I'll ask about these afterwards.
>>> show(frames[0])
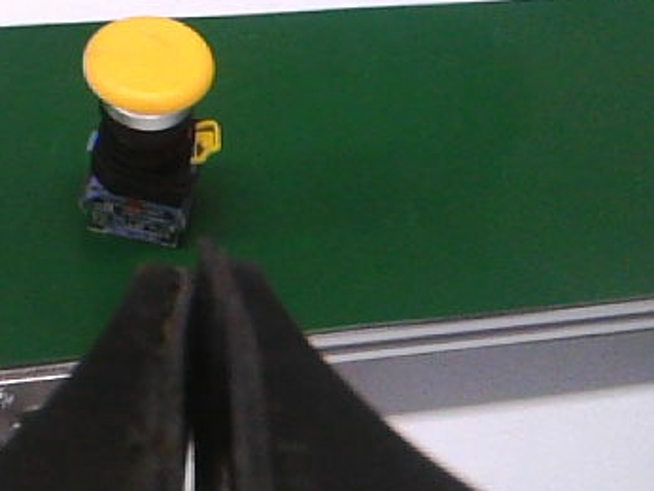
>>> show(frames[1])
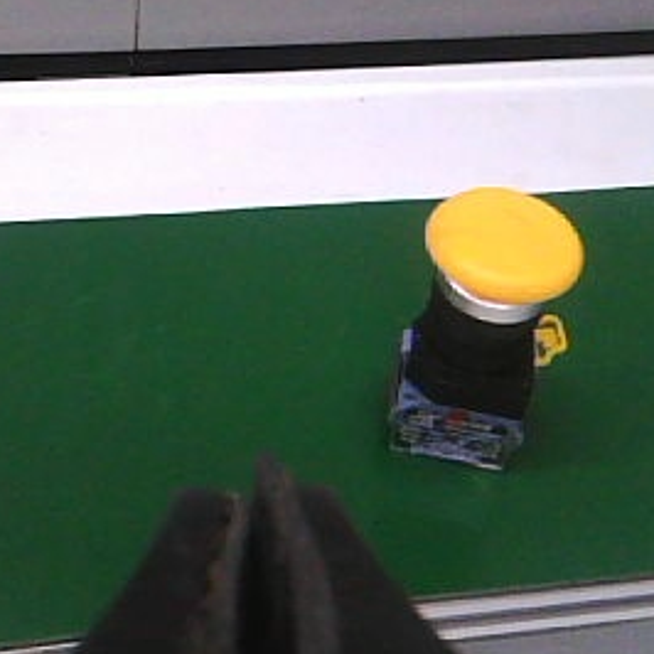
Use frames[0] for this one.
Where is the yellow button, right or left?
Left
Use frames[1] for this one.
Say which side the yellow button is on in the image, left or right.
Right
